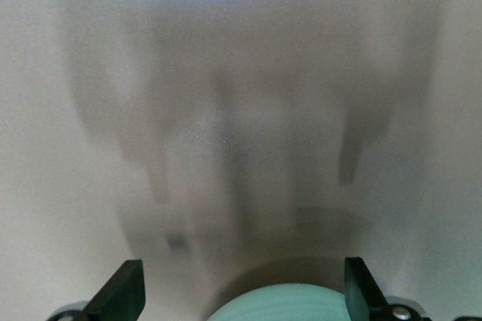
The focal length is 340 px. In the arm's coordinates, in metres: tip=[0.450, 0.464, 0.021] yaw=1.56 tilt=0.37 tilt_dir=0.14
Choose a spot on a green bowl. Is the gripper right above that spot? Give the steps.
Green bowl: pixel (284, 317)
Going straight down, the gripper lands at: (245, 226)
Gap right in the picture ≈ 0.017 m
Gap up in the picture ≈ -0.023 m
Picture right, in the arm's axes = (cos(yaw), sin(yaw)) = (cos(1.56), sin(1.56)) = (0.011, 1.000)
Picture up, in the arm's axes = (-sin(yaw), cos(yaw)) = (-1.000, 0.011)
Move = gap right × picture right + gap up × picture up = 0.017 × (0.011, 1.000) + (-0.023) × (-1.000, 0.011) = (0.023, 0.017) m
Goal = tip + move = (0.450, 0.464) + (0.023, 0.017) = (0.473, 0.481) m
Distance to move = √(0.023² + 0.017²) = 0.029 m
Lined up (within 0.02 m)? 0.029 ≥ 0.02, so no
